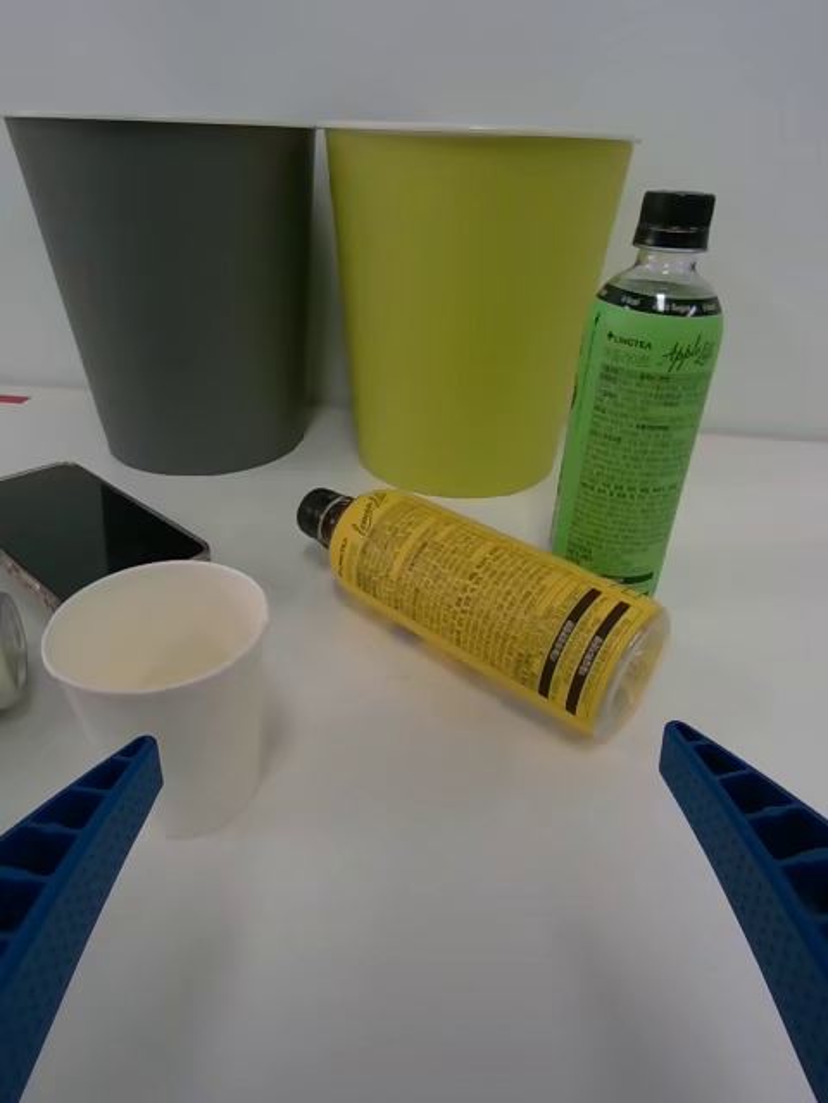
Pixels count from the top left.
Would a 4 cm gap between the fingers be wide enough for the yellow bottle @ 587,652?
1: No 2: Yes
1
in terms of distance from the camera, is the yellow bottle @ 587,652 farther or closer than the gray bin @ 181,285?
1: closer 2: farther
1
Getting the gray bin @ 181,285 to the green-labelled bottle @ 647,354 means moving it which way on screen, right or left?
1: left 2: right
2
Imagine someone sliding the yellow bottle @ 587,652 over to the gray bin @ 181,285. Right or left, in the image?
1: left 2: right
1
Assuming the green-labelled bottle @ 647,354 stays put, should the yellow bottle @ 587,652 be carried down or up in the picture to reach it?
1: down 2: up
2
